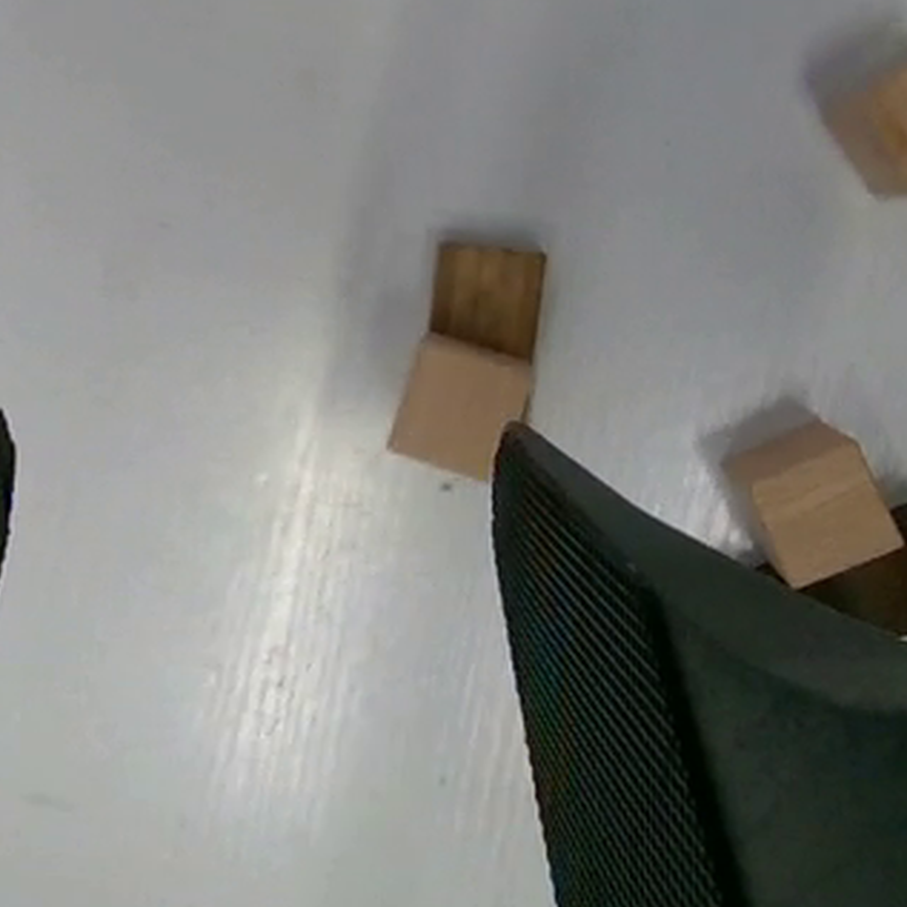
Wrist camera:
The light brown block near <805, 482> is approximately 2.9cm in width.
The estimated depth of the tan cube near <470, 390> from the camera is 27.9cm.
